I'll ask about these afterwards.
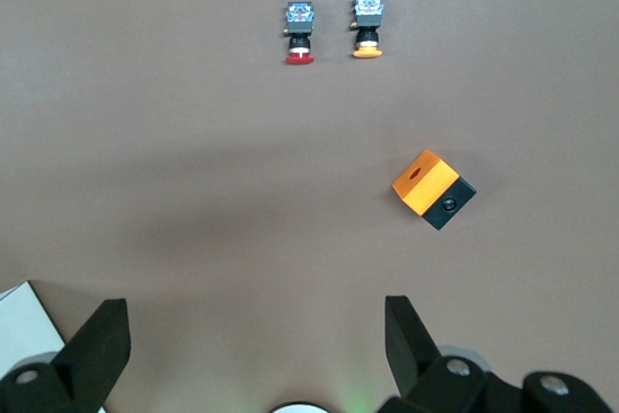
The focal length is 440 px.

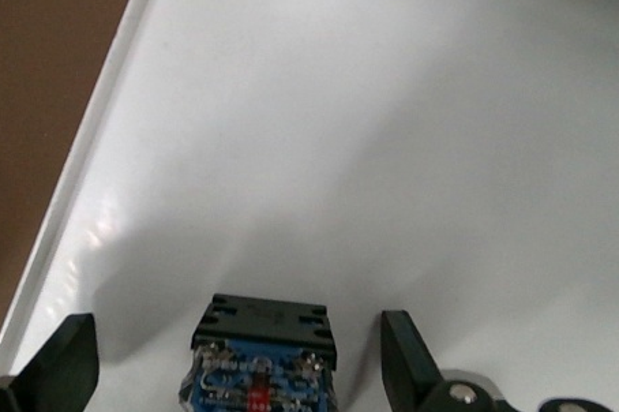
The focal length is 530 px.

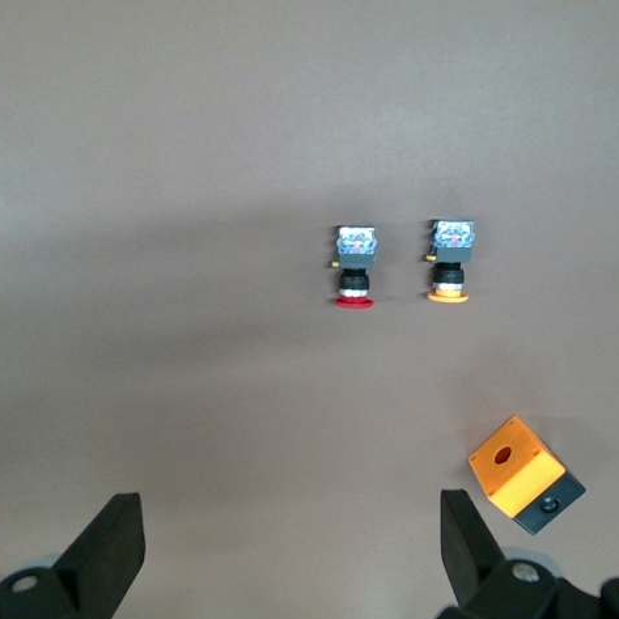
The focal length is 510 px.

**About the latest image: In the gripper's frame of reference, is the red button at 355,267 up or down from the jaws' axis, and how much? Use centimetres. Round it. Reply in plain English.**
About 7 centimeters up.

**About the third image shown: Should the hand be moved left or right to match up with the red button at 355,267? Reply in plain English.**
For the red button at 355,267, it's right.

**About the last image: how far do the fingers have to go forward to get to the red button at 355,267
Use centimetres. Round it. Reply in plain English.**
About 32 centimeters.

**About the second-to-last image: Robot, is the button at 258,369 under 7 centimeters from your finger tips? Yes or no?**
yes

